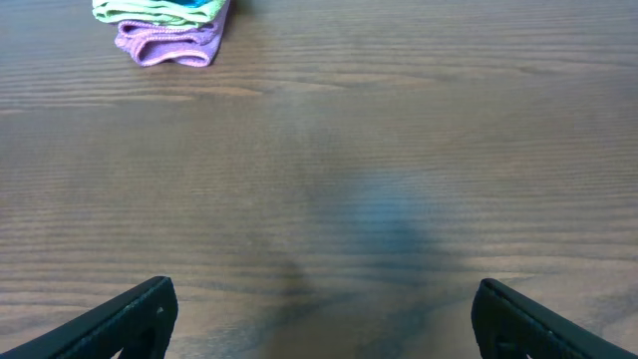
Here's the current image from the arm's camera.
Give me the fingertip distance to the purple cloth seen at x=156, y=44.
A) 320 mm
B) 531 mm
C) 192 mm
D) 882 mm
A)
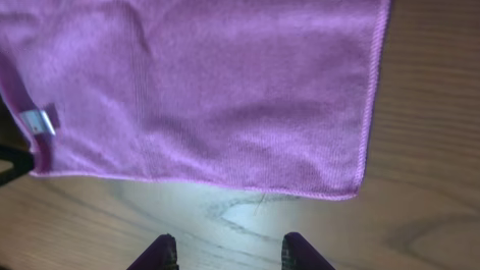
Give me the fingertip distance to the white tag seen at x=35, y=117.
A) 157 mm
B) 259 mm
C) 426 mm
B)
